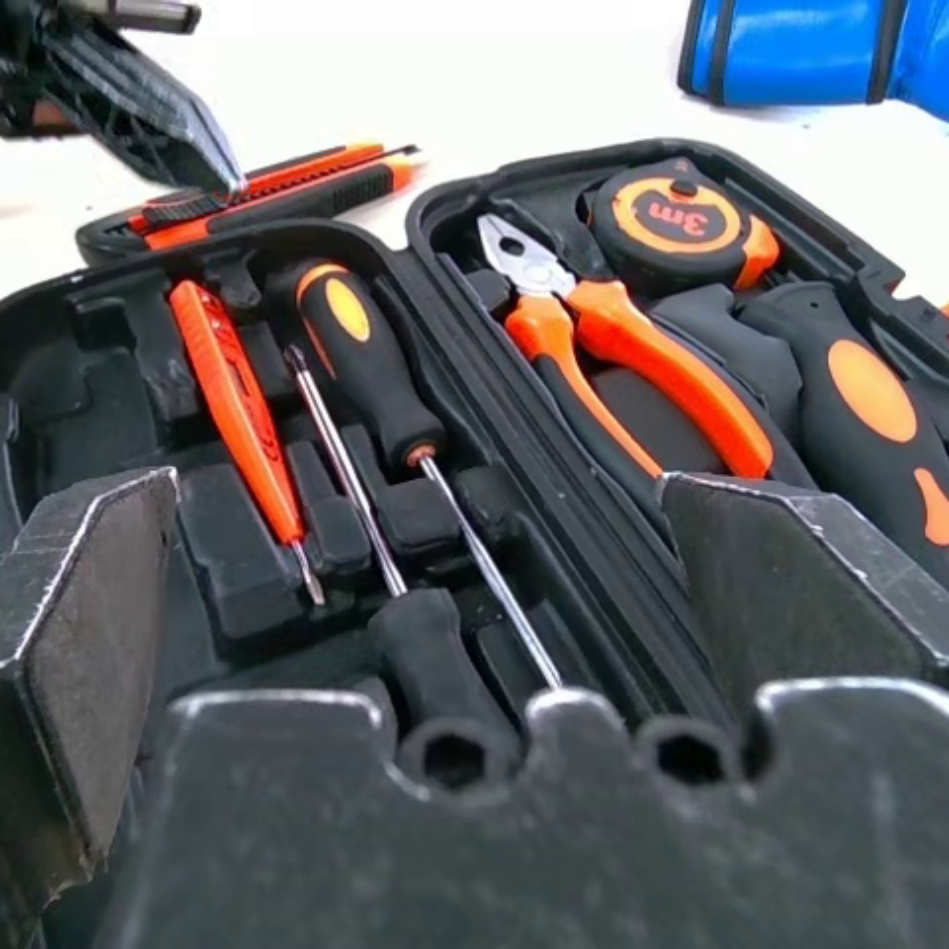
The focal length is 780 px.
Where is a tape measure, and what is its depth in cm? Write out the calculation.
Location: (675, 236)
Edges: (608, 182), (736, 288)
Apparent span = √((736 - 608)² + (288 - 182)²) = 166 px
True span ≈ 4.9 cm
Distance = focal length × true span / apparent span = 780 × 4.9 / 166 = 23.0 cm
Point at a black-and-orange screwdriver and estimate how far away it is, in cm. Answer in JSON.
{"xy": [216, 354], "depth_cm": 18.5}
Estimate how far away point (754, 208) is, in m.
0.22
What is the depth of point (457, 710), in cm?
12.9
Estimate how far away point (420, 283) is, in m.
0.20
